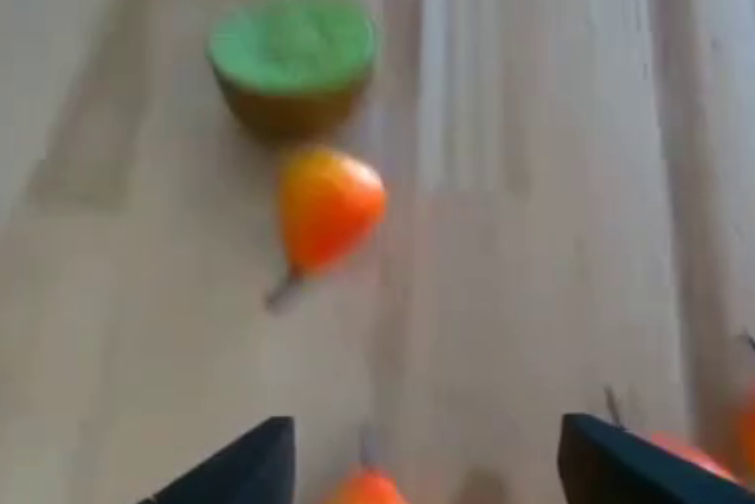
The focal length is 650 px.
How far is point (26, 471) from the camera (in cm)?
17.7
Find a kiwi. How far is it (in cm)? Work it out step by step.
Position in the image: (295, 44)
Opposite edges: (220, 85), (375, 50)
Span in the image = √((375 − 220)² + (85 − 50)²) = 159 px
True span ≈ 4.8 cm
Depth = focal length × true span ÷ span in the image = 650 × 4.8 ÷ 159 = 19.6 cm
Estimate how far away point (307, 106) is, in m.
0.195
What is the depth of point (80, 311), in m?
0.193
